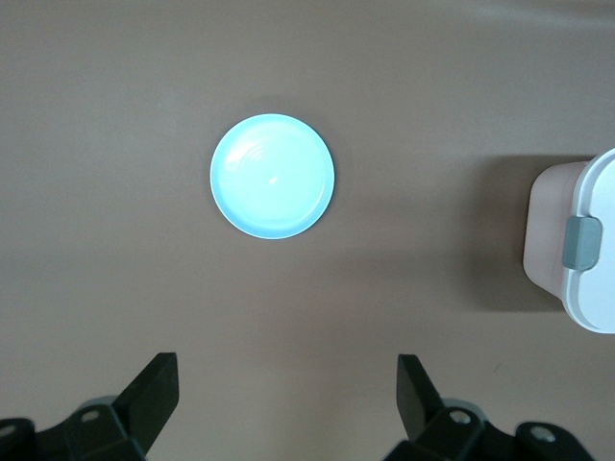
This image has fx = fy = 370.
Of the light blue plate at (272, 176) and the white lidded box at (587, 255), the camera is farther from the light blue plate.
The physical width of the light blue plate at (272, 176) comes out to 0.187 metres.
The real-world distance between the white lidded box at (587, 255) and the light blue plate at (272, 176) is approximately 0.426 metres.
